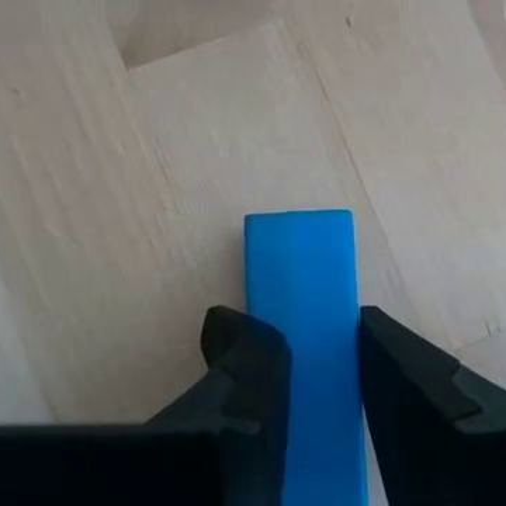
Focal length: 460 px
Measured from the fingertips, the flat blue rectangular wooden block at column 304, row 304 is 18 mm away.
